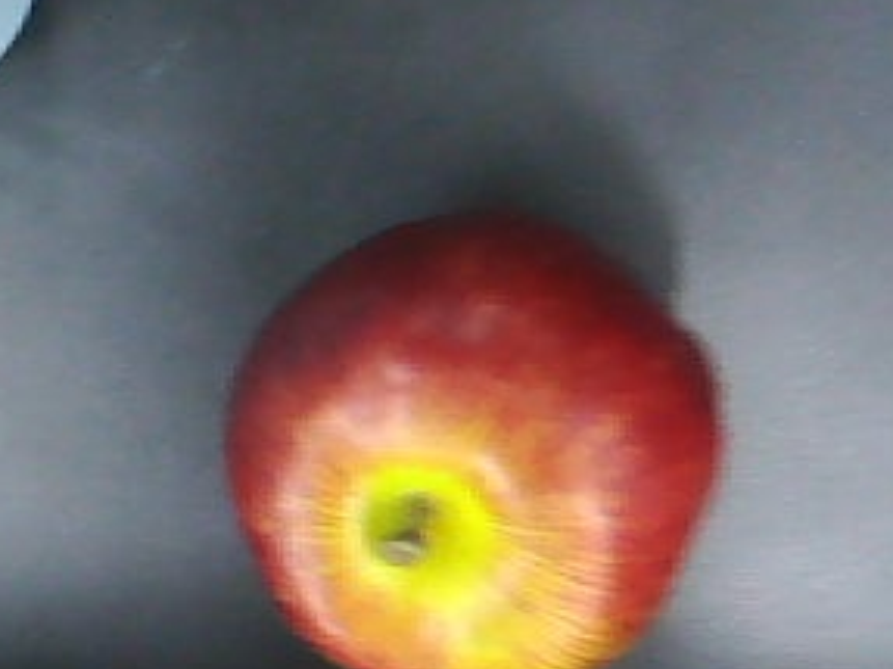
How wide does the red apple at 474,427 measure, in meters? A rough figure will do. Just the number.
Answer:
0.07
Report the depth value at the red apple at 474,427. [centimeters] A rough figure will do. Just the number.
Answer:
21
